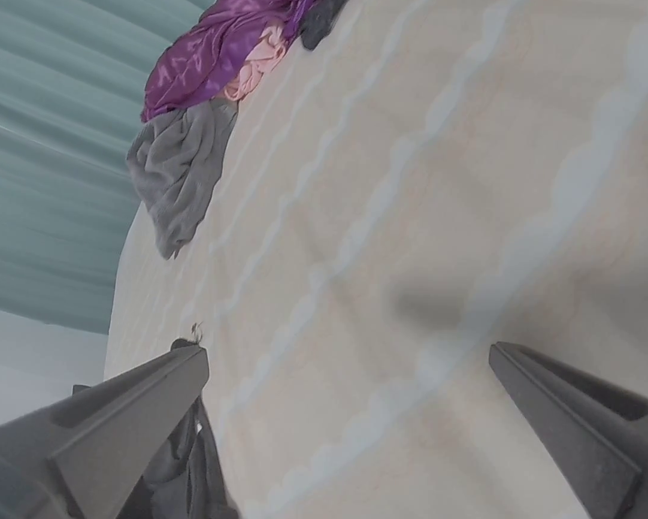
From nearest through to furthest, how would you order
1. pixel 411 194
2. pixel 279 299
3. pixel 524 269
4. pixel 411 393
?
1. pixel 524 269
2. pixel 411 393
3. pixel 411 194
4. pixel 279 299

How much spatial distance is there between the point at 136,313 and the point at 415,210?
714 mm

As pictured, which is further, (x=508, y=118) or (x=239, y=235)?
(x=239, y=235)

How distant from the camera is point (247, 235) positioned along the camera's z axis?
0.271 meters

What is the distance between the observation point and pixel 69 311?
210.1 cm

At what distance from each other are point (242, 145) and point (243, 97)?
0.121 m

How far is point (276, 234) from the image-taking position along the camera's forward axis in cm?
22.9

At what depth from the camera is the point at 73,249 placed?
1.759 m

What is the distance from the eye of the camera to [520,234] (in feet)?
0.321

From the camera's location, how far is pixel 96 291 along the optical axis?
81.74 inches

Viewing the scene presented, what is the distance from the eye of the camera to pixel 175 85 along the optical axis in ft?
1.198

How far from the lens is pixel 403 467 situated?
11.4cm

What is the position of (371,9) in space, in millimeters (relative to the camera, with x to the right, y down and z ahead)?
(38, -201, 200)

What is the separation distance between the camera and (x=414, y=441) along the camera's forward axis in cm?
11.4

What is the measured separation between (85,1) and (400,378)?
68.46 inches

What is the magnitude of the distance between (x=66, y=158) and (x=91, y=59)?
22.10 inches

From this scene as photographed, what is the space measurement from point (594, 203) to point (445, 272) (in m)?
0.060

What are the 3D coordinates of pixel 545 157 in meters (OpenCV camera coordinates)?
(0.081, -0.034, 0.093)

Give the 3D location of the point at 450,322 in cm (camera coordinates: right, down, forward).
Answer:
(4.7, 2.5, 11.4)

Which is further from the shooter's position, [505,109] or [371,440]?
[371,440]

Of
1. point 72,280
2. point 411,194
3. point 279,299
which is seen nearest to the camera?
point 411,194

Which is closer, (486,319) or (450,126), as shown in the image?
(486,319)

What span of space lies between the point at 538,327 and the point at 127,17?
170.2cm
